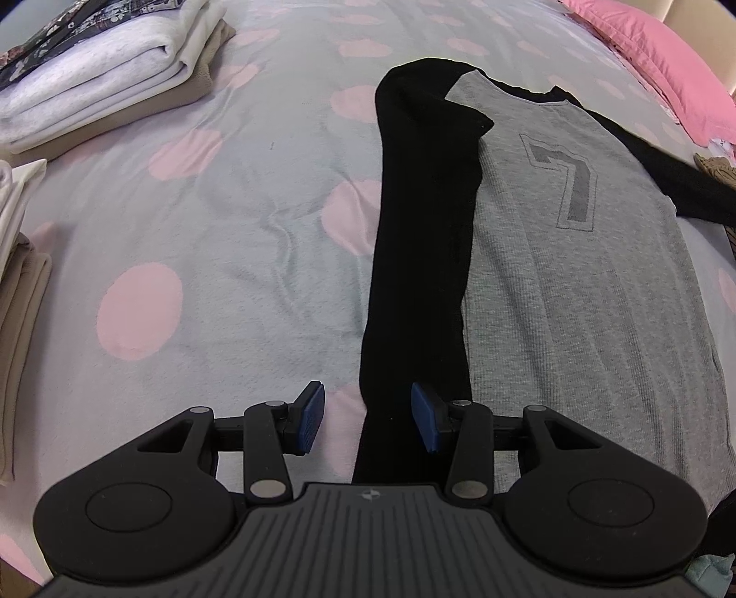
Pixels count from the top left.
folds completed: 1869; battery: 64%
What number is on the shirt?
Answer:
7
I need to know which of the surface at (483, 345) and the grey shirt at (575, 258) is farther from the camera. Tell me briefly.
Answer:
The grey shirt at (575, 258), by depth.
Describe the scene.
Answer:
A gripper with blue-tipped fingers is over a bed covered in a pale sheet with pink dots. A grey and black long-sleeved top lies on it, with one sleeve folded down across the front. Folded fabric is stacked on the left, and something pink and cushion-like lies at the top right.
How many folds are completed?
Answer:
1869 folds
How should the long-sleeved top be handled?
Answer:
Pinch the fabric gently and smooth out creases
